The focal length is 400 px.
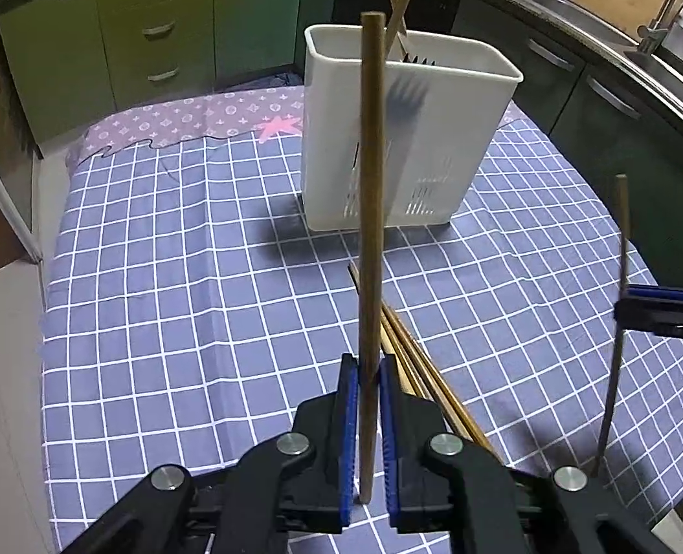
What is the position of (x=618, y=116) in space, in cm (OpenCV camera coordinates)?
(58.4, -34.3, 64.6)

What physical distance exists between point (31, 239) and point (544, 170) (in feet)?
4.578

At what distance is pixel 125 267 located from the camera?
292 millimetres

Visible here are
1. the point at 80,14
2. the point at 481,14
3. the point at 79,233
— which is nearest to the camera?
the point at 79,233

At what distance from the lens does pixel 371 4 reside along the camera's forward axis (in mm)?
1133

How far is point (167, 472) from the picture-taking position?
0.232ft

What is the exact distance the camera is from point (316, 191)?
11.50 inches

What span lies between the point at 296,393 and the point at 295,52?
185.5 cm

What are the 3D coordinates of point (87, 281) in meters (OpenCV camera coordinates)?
(-0.209, 0.005, 0.279)

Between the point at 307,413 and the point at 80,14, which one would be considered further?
the point at 80,14

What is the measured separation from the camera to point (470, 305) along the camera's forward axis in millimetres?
309

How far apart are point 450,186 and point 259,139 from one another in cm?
20.7

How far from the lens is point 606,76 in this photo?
625 mm

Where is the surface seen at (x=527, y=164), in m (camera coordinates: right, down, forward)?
(0.225, -0.137, 0.435)

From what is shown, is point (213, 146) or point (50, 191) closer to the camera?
point (213, 146)

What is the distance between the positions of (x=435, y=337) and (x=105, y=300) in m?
0.257

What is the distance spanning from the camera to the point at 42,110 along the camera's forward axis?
1.186 m

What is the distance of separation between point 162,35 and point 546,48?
1.395 meters

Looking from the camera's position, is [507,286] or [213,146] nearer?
[507,286]

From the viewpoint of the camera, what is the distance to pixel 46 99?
45.74 inches

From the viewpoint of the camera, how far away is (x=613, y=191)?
73.5cm

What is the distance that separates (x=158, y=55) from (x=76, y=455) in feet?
5.380

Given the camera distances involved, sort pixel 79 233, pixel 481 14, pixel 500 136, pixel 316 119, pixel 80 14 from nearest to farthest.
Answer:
1. pixel 316 119
2. pixel 79 233
3. pixel 500 136
4. pixel 481 14
5. pixel 80 14
